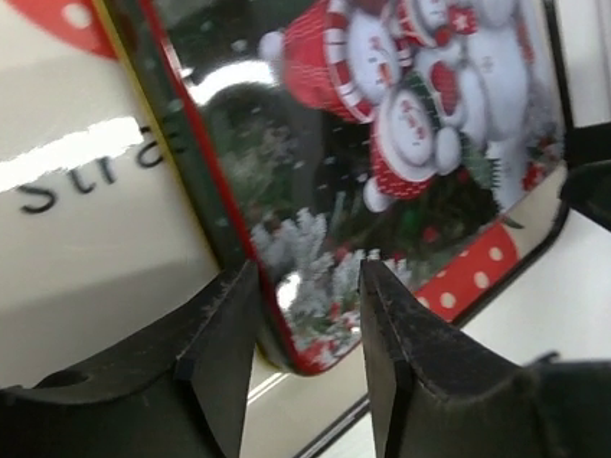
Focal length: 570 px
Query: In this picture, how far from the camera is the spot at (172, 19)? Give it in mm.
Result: 129 millimetres
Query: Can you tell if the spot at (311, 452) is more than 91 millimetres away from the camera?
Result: Yes
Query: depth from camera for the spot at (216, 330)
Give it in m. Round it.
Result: 0.10 metres
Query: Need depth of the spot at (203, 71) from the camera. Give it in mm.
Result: 135 millimetres
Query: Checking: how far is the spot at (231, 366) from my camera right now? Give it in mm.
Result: 117 millimetres
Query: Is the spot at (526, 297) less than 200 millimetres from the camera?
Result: No
